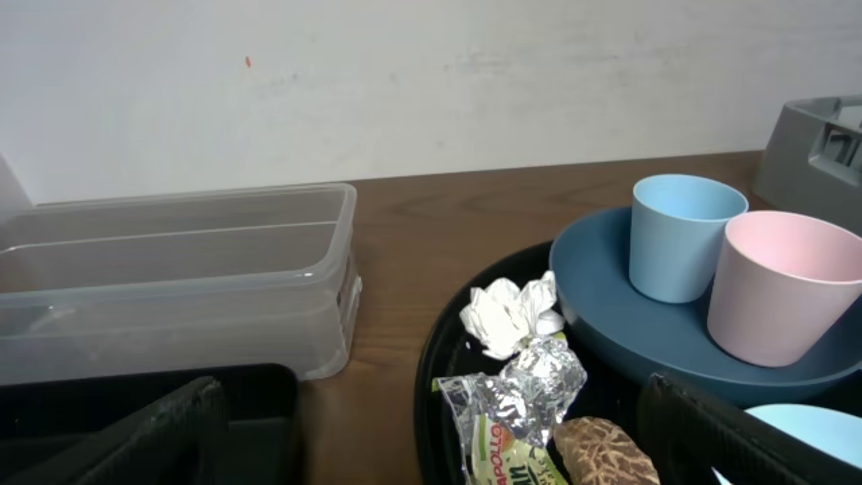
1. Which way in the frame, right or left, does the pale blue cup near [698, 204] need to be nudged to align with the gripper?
Left
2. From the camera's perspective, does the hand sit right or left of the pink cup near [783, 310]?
Left
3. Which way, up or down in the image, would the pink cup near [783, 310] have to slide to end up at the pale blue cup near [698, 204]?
Up
